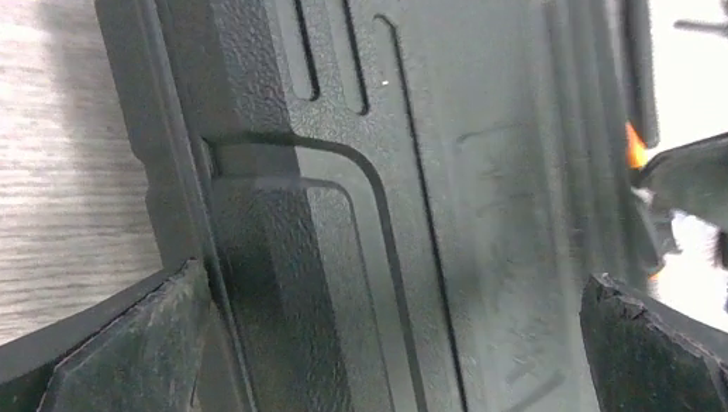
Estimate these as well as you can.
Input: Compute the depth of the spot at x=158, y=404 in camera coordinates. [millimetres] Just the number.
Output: 115
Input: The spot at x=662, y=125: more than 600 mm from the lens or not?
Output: no
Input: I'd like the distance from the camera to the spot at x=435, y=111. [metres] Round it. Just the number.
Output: 0.16
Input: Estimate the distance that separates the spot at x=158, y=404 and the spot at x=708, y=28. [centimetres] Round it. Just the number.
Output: 51
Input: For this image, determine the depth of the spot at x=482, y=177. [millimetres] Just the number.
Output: 169
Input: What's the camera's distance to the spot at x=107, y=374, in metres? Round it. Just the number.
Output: 0.10
